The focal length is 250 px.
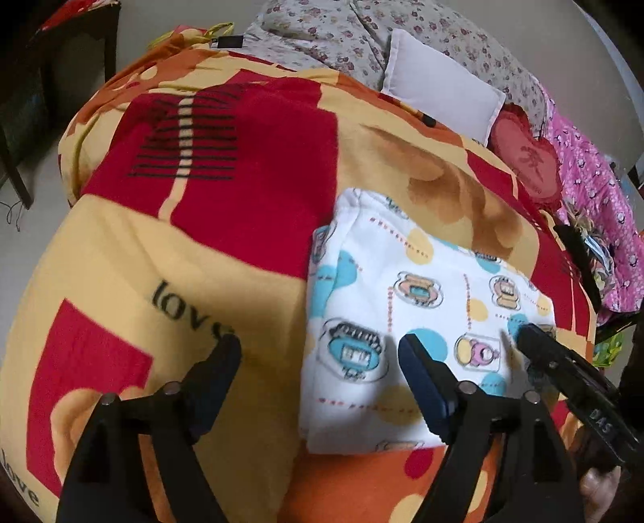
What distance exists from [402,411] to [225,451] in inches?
3.79

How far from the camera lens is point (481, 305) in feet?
0.511

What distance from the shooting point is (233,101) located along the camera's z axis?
0.155m

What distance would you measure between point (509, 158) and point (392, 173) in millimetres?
727

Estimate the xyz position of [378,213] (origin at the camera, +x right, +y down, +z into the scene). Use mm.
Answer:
(37, -37, 151)

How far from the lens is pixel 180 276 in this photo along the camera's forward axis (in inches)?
5.23

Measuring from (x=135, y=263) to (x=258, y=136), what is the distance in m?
0.127

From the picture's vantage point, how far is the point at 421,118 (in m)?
0.328

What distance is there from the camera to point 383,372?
114 mm

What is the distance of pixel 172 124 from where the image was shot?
0.494ft

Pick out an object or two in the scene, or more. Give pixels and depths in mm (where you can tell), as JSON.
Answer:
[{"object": "floral quilt", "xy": [362, 36]}, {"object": "small white garment", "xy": [406, 305], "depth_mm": 140}, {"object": "red heart cushion", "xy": [527, 157]}, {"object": "white pillow", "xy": [442, 96], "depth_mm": 479}]

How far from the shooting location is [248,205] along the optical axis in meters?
0.169

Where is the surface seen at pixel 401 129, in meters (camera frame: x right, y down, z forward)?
(0.108, -0.188, 0.277)

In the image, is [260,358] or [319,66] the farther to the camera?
[319,66]

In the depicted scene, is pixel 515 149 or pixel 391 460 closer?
pixel 391 460

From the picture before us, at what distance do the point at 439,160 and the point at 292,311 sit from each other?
168 mm

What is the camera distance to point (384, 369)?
11.5 centimetres

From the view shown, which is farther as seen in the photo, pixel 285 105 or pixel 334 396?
pixel 285 105
